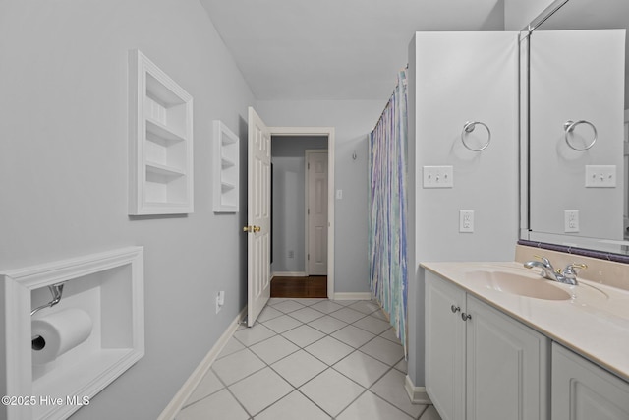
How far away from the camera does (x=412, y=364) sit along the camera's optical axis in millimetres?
1542

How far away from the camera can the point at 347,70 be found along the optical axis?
2506 millimetres

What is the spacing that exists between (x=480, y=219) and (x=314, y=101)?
2391 mm

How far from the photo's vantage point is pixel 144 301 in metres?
1.15

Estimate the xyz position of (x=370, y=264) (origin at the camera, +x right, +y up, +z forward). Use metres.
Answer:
(0.68, -0.66, 3.14)

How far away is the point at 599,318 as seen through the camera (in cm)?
72

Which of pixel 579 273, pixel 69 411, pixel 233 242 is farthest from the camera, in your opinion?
pixel 233 242

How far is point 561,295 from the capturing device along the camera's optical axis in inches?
39.7

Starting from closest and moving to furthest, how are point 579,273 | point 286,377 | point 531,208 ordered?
1. point 579,273
2. point 531,208
3. point 286,377

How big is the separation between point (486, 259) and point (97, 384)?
72.6 inches

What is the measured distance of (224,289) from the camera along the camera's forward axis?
211 cm

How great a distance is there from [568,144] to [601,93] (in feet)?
0.77

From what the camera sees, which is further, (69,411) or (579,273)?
(579,273)

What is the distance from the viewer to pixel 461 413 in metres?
1.04

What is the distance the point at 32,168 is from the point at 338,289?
293 centimetres

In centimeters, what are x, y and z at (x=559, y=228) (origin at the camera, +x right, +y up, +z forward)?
(124, -9, 130)

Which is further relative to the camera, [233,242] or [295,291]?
[295,291]

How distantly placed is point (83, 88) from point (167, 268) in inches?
33.5

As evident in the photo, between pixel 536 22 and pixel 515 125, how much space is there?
534 mm

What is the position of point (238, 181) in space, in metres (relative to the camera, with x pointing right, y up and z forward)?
(-0.71, 0.26, 2.38)

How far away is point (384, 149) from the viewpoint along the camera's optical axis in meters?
2.35

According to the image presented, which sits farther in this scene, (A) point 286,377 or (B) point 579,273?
(A) point 286,377

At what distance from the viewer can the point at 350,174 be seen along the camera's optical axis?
10.6ft
